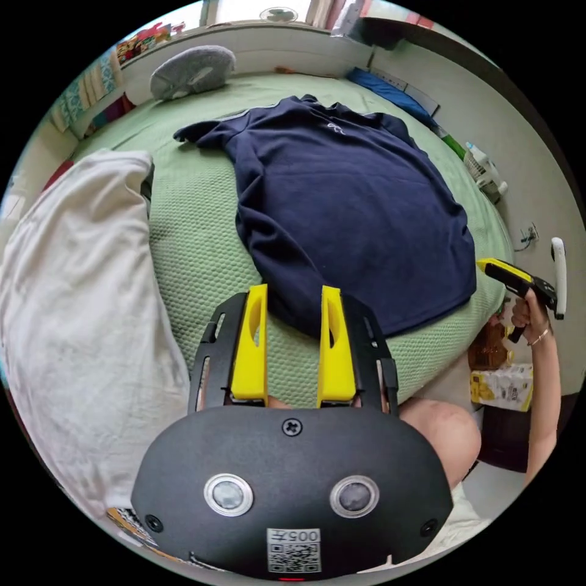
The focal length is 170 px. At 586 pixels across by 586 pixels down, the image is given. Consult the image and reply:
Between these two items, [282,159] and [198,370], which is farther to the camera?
[282,159]

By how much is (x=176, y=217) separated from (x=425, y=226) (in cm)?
38.9

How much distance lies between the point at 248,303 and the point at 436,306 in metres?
0.268

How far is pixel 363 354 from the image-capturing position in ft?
0.256

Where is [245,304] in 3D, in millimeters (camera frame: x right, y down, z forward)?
(-31, 4, 102)

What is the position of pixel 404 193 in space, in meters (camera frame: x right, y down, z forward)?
(0.194, -0.186, 0.237)

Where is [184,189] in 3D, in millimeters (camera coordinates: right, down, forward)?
(-167, -163, 197)

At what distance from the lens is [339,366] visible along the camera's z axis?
0.073 meters

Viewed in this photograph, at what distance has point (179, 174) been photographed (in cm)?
20.1

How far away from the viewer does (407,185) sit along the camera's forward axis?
242 mm

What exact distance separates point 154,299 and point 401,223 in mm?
323

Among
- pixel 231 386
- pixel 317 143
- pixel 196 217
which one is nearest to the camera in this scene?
pixel 231 386

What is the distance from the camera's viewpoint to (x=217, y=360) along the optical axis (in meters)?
0.072

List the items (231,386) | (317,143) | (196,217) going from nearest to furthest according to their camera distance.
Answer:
(231,386) → (196,217) → (317,143)

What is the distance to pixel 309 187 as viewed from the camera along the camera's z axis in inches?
8.63

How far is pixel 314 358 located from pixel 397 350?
113mm

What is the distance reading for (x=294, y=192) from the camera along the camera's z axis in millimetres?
216

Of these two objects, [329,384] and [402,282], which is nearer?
[329,384]

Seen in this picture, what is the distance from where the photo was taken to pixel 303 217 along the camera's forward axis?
0.689ft

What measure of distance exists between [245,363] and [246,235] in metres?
0.165

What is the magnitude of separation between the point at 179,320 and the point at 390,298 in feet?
0.862

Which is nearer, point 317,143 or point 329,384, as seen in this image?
point 329,384

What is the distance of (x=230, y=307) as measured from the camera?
9.9 centimetres
